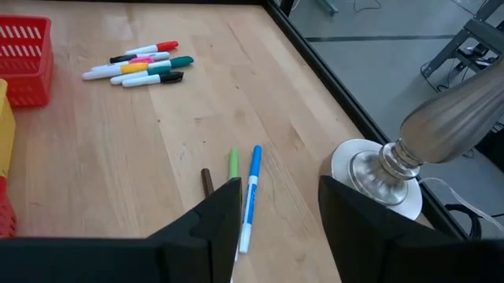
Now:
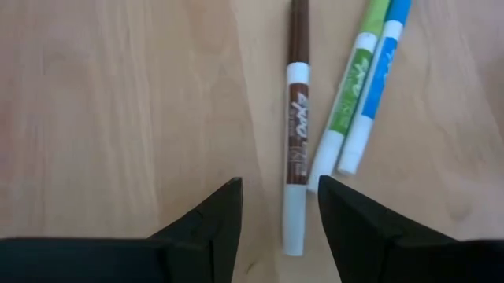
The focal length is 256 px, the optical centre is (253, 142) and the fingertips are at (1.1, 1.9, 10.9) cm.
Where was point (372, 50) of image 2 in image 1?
[246, 190]
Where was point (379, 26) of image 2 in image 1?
[247, 179]
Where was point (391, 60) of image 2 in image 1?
[255, 194]
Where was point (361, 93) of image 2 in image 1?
[244, 212]
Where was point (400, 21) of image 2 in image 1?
[256, 175]
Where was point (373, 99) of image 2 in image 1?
[250, 214]
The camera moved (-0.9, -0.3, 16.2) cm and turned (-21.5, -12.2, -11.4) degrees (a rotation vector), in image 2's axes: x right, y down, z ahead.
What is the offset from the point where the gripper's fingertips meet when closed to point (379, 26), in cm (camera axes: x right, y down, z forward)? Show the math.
Match in image 1: (247, 179)
Lens distortion: small
Without the rotation = (247, 179) rotated by (21.5, 12.2, 11.4) degrees = (305, 85)
Shift in x = 305 − 379 = -74 px
Pixels from centre = 305 − 253 = 52 px
Depth = (focal length × move right − pixels from centre × move ahead) / shift = (256 × (-0.9) − 52 × 16.2) / (-74) = (-230.4 − 842.4) / (-74) = -1072.8 / (-74) = 14.5 cm
Right of the camera = (x − centre x) × depth / focal length = (379 − 253) × 14.5 / 256 = 7.1 cm
Down from the camera = (y − centre y) × depth / focal length = (26 − 142) × 14.5 / 256 = -6.6 cm
Offset = (right, down, depth) − fingertips = (7.1, -6.6, 14.5) − (1.1, 1.9, 10.9) = (6.0, -8.5, 3.6) cm
Would the fingertips close on that exact spot? no
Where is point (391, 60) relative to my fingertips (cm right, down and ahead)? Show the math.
Match in image 1: (255, 194)
Lens distortion: small
Without the rotation = (255, 194) rotated by (21.5, 12.2, 11.4) degrees = (310, 102)
Shift in x = 310 − 391 = -81 px
Pixels from centre = 310 − 253 = 57 px
Depth = (focal length × move right − pixels from centre × move ahead) / shift = (256 × (-0.9) − 57 × 16.2) / (-81) = (-230.4 − 923.4) / (-81) = -1153.8 / (-81) = 14.2 cm
Right of the camera = (x − centre x) × depth / focal length = (391 − 253) × 14.2 / 256 = 7.7 cm
Down from the camera = (y − centre y) × depth / focal length = (60 − 142) × 14.2 / 256 = -4.5 cm
Offset = (right, down, depth) − fingertips = (7.7, -4.5, 14.2) − (1.1, 1.9, 10.9) = (6.6, -6.4, 3.3) cm
Would the fingertips close on that exact spot? no
